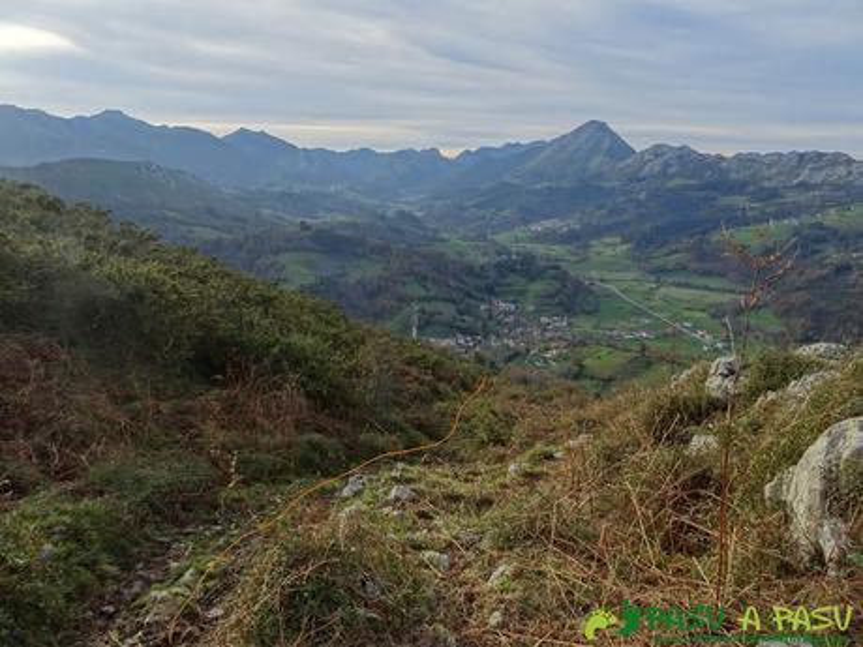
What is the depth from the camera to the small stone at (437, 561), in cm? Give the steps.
Edges: (419, 556), (450, 563)
Actual span across the view ≈ 23.6 cm
Span in pixels = √((450 − 419)² + (563 − 556)²) = 32 px
Focal length ≈ 670 px
Depth = focal length × actual span ÷ span in pixels = 670 × 23.6 ÷ 32 = 494.1 cm
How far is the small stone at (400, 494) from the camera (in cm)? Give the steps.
Edges: (387, 495), (417, 495)
Actual span across the view ≈ 30.9 cm
Span in pixels = 417 − 387 = 30 px
Depth = focal length × actual span ÷ span in pixels = 670 × 30.9 ÷ 30 = 690.1 cm
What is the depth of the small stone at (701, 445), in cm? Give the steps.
Edges: (687, 444), (718, 444)
Actual span across the view ≈ 27.3 cm
Span in pixels = 718 − 687 = 31 px
Depth = focal length × actual span ÷ span in pixels = 670 × 27.3 ÷ 31 = 590.0 cm
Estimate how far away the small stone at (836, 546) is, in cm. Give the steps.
Edges: (828, 517), (836, 574)
Actual span across the view ≈ 31.6 cm
Span in pixels = √((836 − 828)² + (574 − 517)²) = 58 px
Depth = focal length × actual span ÷ span in pixels = 670 × 31.6 ÷ 58 = 365.0 cm
